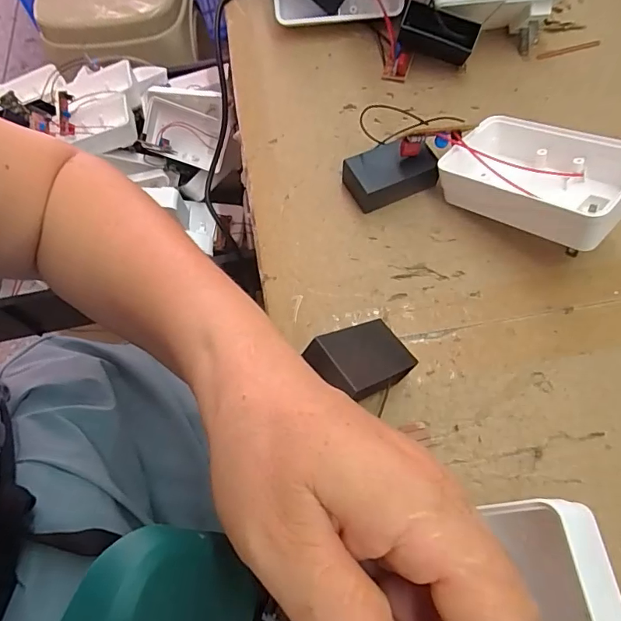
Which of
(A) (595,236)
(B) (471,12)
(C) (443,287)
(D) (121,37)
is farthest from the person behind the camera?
(D) (121,37)

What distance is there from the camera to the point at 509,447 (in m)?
0.21

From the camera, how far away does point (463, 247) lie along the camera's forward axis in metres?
0.25

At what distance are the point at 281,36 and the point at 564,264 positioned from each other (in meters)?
0.26

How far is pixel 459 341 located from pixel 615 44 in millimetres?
260

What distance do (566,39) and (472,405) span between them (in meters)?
0.28

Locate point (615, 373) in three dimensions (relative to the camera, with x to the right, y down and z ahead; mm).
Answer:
(146, 30, 219)

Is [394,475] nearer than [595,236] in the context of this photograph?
Yes

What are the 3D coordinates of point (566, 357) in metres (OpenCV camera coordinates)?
(0.125, 0.023, 0.223)

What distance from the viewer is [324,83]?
31.4 cm

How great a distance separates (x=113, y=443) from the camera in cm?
33.5

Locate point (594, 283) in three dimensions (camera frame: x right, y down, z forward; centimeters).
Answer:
(14.9, -1.4, 24.0)

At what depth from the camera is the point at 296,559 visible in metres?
0.12

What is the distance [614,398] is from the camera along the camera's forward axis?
21.4 centimetres

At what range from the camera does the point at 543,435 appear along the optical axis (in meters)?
0.21

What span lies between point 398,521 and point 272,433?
0.04 meters

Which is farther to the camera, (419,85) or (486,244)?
(419,85)

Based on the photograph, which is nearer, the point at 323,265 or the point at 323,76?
the point at 323,265

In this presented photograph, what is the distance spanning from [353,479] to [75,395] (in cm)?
28.2

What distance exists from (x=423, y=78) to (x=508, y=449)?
24.6 centimetres

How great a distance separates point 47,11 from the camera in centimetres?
86.3

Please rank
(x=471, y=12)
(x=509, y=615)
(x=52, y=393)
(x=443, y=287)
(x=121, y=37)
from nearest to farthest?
(x=509, y=615) → (x=443, y=287) → (x=471, y=12) → (x=52, y=393) → (x=121, y=37)

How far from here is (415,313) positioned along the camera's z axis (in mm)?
237
